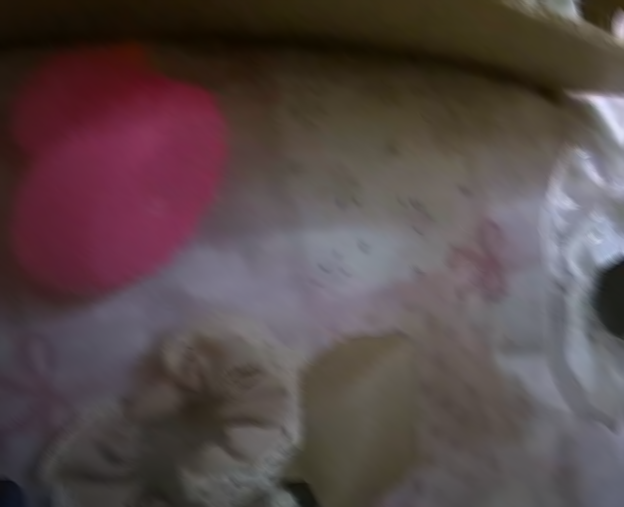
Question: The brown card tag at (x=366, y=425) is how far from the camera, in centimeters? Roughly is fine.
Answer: 12 cm

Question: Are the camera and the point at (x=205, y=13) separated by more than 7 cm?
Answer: yes

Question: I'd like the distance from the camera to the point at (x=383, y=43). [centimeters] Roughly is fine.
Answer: 13 cm

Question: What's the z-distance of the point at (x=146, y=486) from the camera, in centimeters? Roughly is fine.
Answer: 10 cm

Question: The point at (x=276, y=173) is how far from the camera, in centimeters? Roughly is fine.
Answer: 13 cm

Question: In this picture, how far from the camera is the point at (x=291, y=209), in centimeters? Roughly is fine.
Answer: 14 cm

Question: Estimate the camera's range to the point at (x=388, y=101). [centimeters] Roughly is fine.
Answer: 15 cm

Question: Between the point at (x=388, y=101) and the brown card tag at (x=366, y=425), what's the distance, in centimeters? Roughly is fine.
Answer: 8 cm

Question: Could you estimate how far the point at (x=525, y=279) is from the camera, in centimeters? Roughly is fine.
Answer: 17 cm

